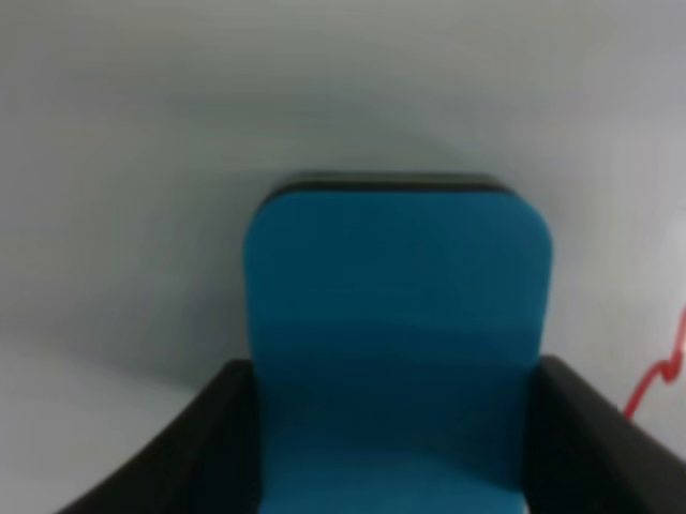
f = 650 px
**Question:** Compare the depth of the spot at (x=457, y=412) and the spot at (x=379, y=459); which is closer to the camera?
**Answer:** the spot at (x=457, y=412)

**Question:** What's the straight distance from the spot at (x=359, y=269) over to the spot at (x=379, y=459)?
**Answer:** 39 mm

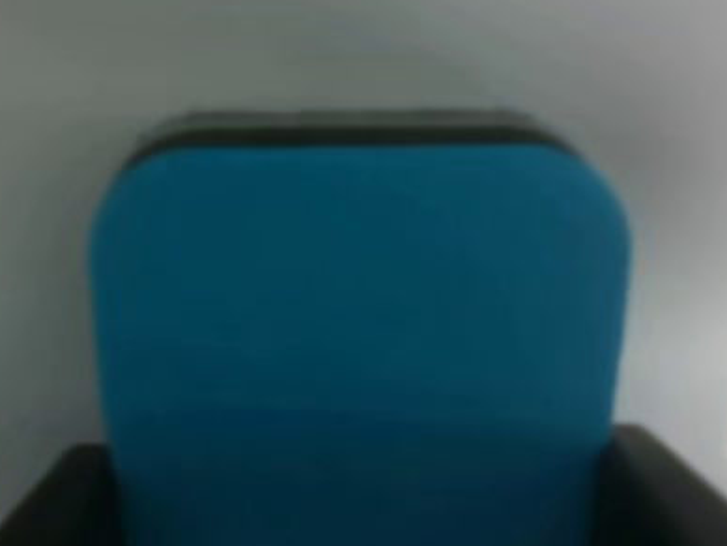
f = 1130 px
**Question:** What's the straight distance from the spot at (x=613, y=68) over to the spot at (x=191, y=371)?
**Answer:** 58 mm

